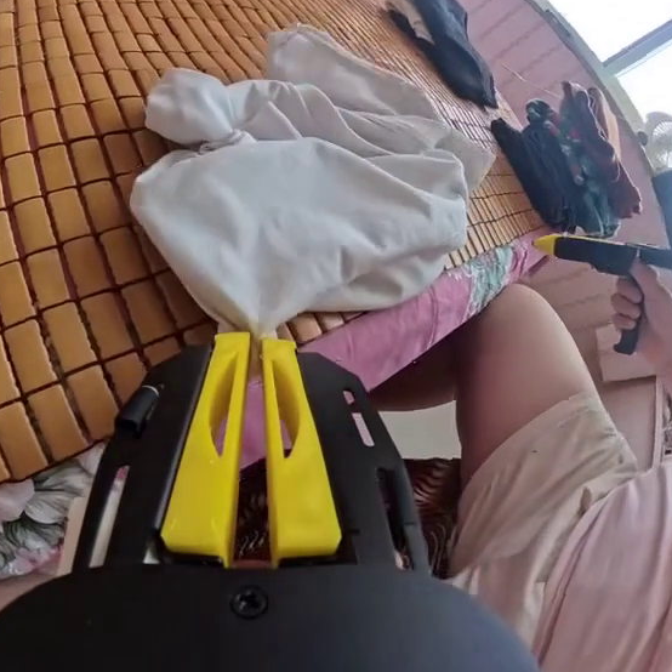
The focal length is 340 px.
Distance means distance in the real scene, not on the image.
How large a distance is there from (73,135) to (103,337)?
0.167 m

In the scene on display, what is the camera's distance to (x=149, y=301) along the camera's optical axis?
198 mm

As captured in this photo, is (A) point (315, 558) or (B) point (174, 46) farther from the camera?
(B) point (174, 46)

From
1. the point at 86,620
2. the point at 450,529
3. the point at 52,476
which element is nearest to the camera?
the point at 86,620

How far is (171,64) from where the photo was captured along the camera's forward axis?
9.68 inches

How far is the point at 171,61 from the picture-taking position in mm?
249

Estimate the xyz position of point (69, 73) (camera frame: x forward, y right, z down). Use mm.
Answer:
(182, -220, -238)

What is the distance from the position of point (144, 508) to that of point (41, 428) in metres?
0.153

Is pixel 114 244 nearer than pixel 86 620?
No

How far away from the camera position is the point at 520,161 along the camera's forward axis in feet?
2.334

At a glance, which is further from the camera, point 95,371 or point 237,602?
point 95,371

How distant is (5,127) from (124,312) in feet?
0.618

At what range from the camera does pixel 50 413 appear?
5.78 inches

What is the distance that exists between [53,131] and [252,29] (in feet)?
1.032

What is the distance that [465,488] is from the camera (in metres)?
0.394

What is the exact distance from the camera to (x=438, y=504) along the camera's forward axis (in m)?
0.387

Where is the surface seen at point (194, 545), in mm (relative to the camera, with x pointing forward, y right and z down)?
(55, -26, 41)

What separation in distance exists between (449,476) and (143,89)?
1.840ft

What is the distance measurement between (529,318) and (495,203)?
23.0cm

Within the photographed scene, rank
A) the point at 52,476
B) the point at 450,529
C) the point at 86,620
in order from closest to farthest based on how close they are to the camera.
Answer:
the point at 86,620 → the point at 52,476 → the point at 450,529

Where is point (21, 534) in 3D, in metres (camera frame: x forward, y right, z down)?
(0.129, -0.188, 0.128)

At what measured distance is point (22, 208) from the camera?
0.501 feet

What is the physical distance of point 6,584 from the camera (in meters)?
0.122
